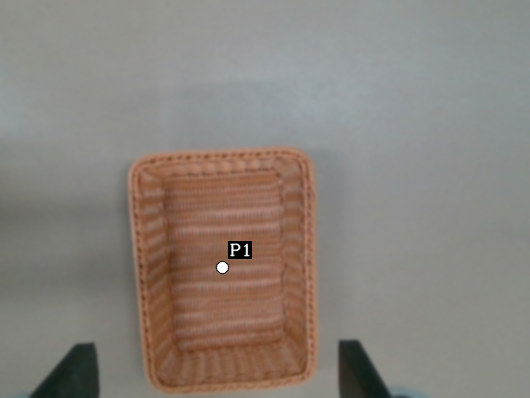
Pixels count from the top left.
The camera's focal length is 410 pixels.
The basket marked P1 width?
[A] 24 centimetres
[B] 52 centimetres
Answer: [A] 24 centimetres
